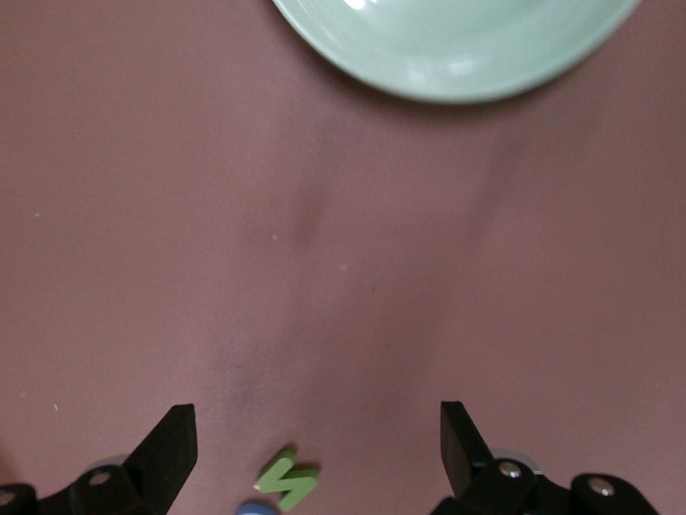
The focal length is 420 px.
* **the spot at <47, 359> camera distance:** 246 millimeters
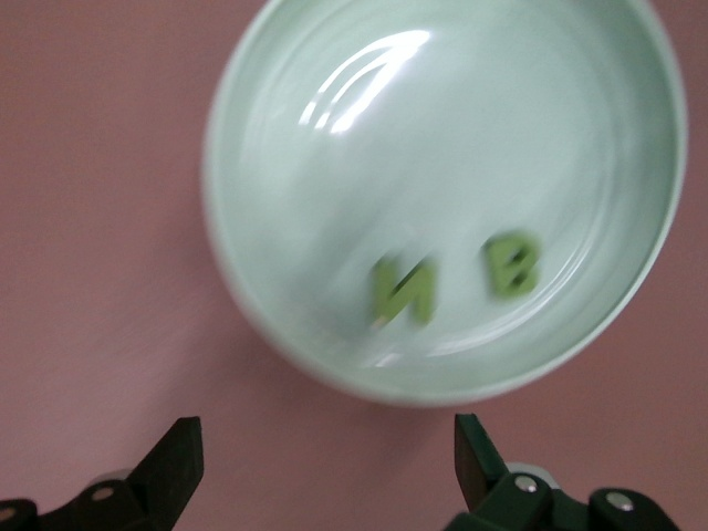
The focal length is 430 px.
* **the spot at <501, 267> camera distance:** 206 millimeters
